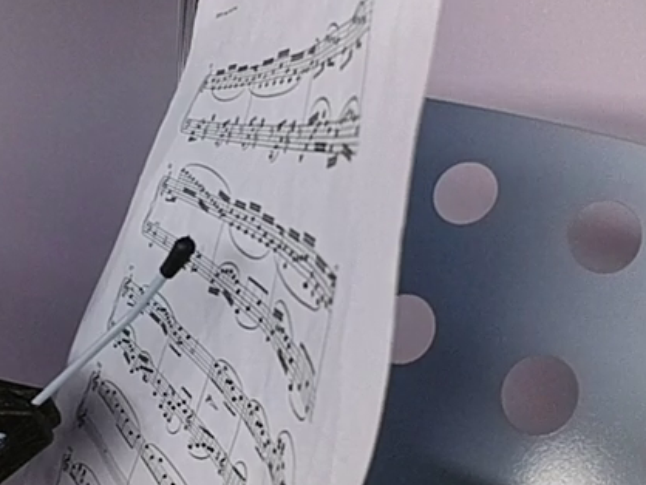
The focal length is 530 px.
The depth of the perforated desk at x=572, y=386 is 11.5 cm.
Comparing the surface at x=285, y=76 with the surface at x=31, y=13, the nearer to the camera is the surface at x=285, y=76.
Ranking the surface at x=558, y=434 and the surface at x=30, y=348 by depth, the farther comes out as the surface at x=30, y=348.
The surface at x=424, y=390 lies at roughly 13.5 cm from the camera.
